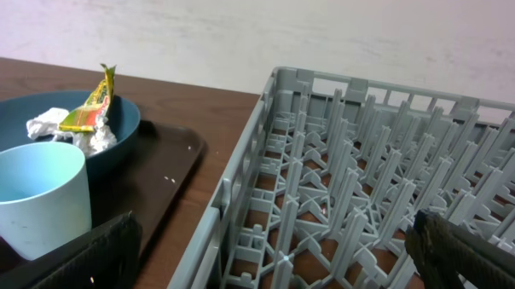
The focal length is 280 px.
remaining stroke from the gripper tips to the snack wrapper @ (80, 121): 26.4 cm.
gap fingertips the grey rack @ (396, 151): 24.7 cm.
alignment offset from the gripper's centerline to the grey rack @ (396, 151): Right 13.6 cm; down 7.0 cm.
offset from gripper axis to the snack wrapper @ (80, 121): Left 25.3 cm; down 6.4 cm.
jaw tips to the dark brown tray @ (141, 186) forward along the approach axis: 20.7 cm.
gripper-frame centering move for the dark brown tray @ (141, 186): Left 15.9 cm; down 12.6 cm.
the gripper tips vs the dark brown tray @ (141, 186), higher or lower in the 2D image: Lower.
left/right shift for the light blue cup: Left 22.2 cm.
